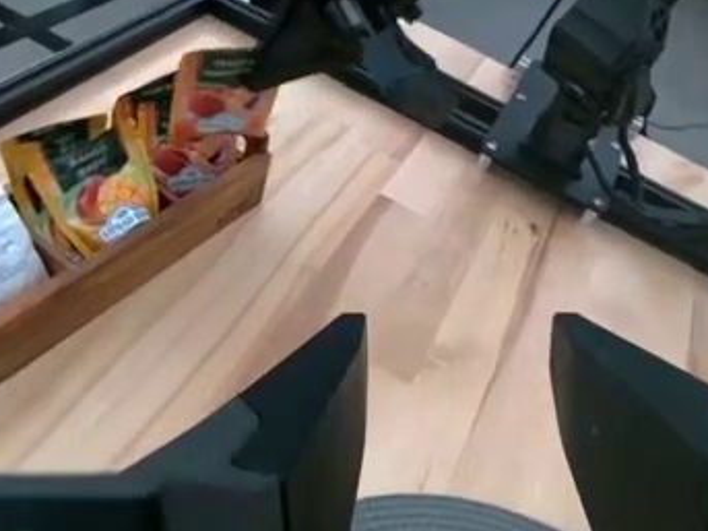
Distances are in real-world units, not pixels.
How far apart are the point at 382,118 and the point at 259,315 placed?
26.1 cm

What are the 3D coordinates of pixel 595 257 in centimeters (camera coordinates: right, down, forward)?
(21.0, -0.7, 56.6)

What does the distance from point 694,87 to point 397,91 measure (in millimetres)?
3061

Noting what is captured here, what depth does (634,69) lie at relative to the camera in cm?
51.2

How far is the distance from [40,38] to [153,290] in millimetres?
1848

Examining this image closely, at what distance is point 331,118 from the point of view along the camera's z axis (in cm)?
59.7

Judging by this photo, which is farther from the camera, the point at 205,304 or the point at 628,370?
the point at 205,304

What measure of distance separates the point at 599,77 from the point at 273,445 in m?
0.517

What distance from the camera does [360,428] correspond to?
0.096 meters

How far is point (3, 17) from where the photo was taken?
1.973 m

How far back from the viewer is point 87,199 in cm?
39.3

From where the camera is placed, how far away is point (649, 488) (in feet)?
0.235

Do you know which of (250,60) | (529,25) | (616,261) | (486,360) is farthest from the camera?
(529,25)

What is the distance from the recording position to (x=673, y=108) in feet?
8.779

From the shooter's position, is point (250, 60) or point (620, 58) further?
point (620, 58)

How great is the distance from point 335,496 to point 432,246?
446mm

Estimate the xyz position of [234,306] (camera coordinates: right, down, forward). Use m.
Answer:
(-0.076, 0.026, 0.438)

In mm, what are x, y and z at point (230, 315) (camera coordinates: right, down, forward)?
(-78, 31, 434)

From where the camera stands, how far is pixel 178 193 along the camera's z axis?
17.59 inches

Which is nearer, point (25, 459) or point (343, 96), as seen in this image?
point (25, 459)

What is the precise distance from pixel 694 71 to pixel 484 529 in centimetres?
319.3

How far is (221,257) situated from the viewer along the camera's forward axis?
463 mm

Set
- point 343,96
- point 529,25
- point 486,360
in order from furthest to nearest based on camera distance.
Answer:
1. point 529,25
2. point 343,96
3. point 486,360
